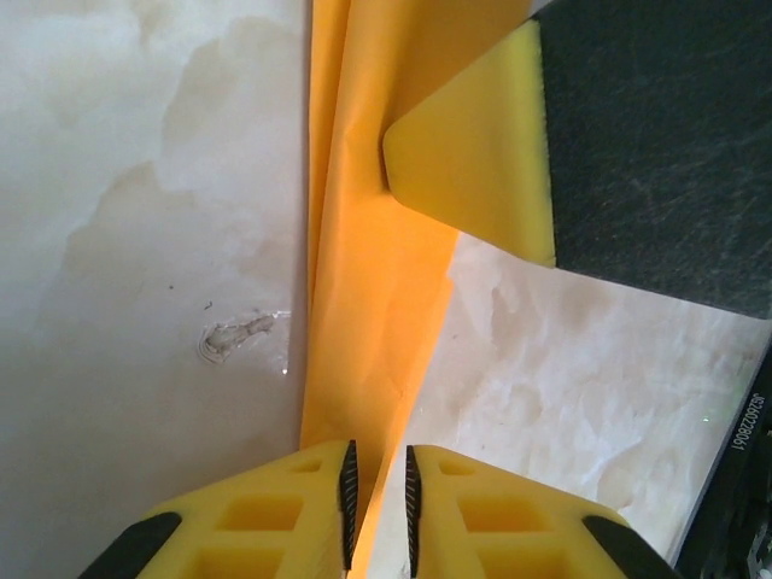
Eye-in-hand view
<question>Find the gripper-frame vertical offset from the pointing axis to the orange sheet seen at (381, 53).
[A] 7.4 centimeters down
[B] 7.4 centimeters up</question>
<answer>B</answer>
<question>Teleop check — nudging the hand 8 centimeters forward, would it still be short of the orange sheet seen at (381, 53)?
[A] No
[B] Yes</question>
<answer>A</answer>
